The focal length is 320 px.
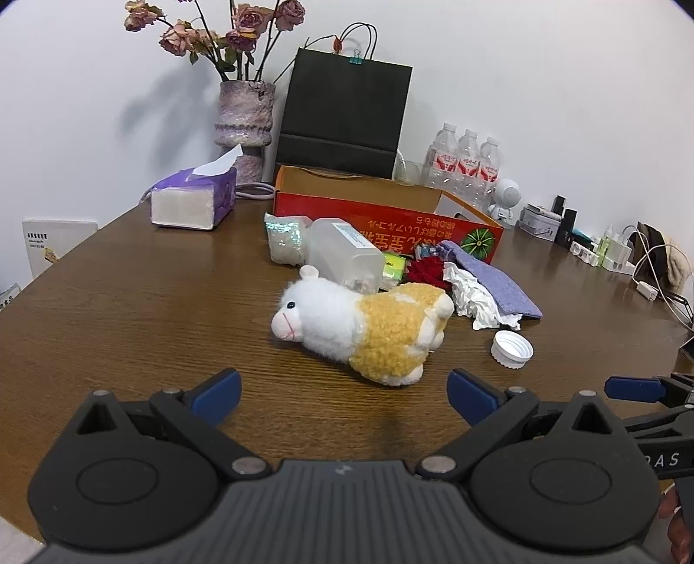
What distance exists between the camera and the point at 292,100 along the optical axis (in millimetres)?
574

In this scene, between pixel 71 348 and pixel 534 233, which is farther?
pixel 534 233

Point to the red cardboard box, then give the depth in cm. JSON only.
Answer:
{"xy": [391, 217], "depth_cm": 39.5}

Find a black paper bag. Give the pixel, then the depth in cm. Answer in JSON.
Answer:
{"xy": [343, 113], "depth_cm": 59.8}

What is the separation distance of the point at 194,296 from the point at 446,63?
0.773 m

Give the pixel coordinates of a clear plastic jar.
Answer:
[347, 256]

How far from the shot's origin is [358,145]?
630 mm

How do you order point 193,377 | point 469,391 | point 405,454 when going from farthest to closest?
point 193,377
point 405,454
point 469,391

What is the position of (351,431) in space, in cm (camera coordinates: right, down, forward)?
(0.4, 8.4, 18.3)

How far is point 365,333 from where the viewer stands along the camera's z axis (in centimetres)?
20.2

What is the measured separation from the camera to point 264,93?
22.30 inches

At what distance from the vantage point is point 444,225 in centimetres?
40.9

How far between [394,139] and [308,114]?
7.36 inches

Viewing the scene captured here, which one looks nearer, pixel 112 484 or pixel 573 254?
pixel 112 484

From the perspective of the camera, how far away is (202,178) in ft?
1.273

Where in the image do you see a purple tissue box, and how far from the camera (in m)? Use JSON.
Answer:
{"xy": [195, 200], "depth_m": 0.387}

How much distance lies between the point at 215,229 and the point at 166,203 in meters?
0.082

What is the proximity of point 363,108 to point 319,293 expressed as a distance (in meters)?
0.535

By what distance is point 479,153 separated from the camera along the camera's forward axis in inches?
28.29

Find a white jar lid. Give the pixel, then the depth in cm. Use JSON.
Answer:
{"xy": [512, 348], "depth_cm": 25.7}

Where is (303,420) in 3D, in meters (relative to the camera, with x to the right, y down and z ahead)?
(-0.025, 0.078, 0.185)

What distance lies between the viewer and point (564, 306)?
1.318 feet
